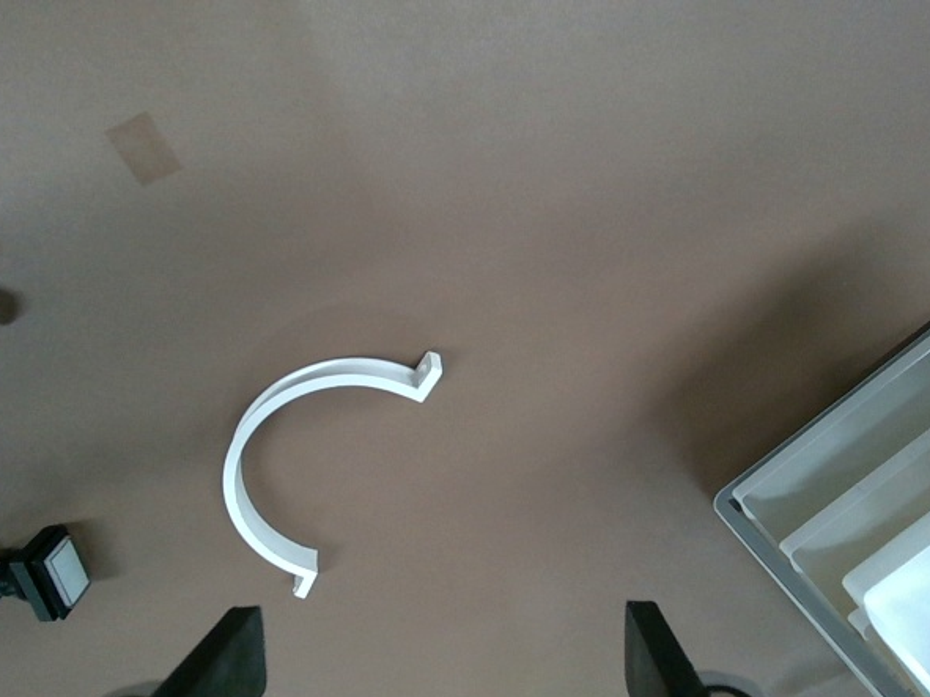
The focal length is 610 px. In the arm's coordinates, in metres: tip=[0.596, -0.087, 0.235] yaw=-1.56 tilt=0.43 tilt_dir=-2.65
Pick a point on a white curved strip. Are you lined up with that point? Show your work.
White curved strip: pixel (335, 373)
Where the gripper would land: (385, 315)
Offset right in the image ~ -0.033 m
Offset up in the image ~ -0.031 m
Image right, in the arm's axes = (cos(yaw), sin(yaw)) = (cos(-1.56), sin(-1.56)) = (0.011, -1.000)
Image up, in the arm's axes = (-sin(yaw), cos(yaw)) = (1.000, 0.011)
Move = offset right * image right + offset up * image up = -0.033 * (0.011, -1.000) + (-0.031) * (1.000, 0.011) = (-0.031, 0.033) m
New position = tip + move = (0.596, -0.087) + (-0.031, 0.033) = (0.565, -0.054) m
Length of the move = sqrt((-0.031)**2 + 0.033**2) = 0.045 m
Lined up (within 0.02 m)? 0.045 >= 0.02, so no
